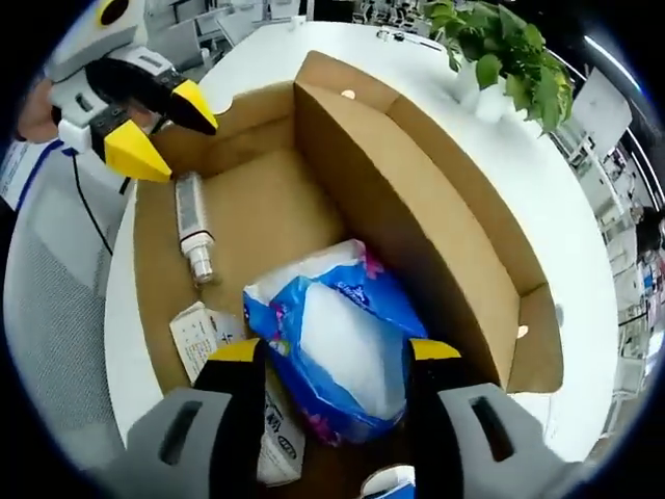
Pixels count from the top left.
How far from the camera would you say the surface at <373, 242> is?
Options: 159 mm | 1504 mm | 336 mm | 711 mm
159 mm
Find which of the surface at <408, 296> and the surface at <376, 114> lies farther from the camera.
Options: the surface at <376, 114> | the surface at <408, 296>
the surface at <376, 114>
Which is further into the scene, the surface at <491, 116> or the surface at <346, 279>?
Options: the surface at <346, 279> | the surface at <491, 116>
the surface at <491, 116>
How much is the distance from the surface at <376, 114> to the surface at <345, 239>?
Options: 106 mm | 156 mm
156 mm
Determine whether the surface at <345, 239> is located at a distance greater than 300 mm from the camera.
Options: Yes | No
No
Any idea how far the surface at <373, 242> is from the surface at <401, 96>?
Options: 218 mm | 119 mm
218 mm
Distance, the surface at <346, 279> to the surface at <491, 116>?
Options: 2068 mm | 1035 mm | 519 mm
519 mm
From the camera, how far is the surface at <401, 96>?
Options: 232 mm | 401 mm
232 mm
